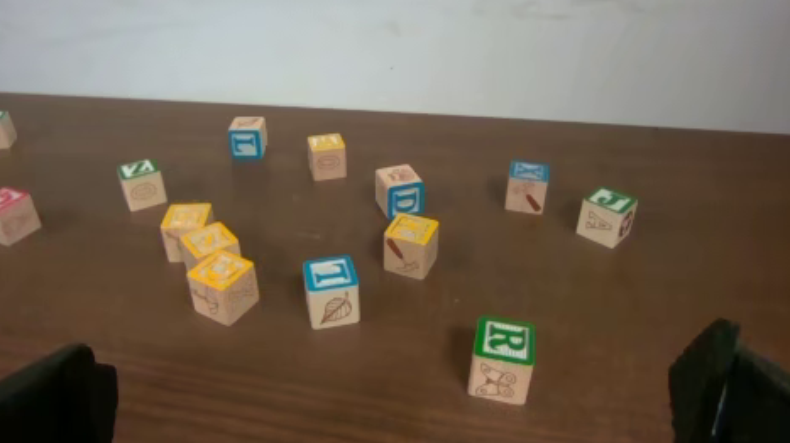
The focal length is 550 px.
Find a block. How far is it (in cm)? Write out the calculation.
Position in the image: (503, 354)
Edge pixels: (496, 399), (509, 321)
Size in pixels = sqrt((509 - 496)^2 + (399 - 321)^2) = 79 px
Real size ≈ 4.2 cm
Depth = focal length * real size / size in pixels = 550 * 4.2 / 79 = 29.2 cm
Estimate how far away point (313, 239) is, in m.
0.428
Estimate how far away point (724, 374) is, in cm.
8.1
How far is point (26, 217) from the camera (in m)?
0.433
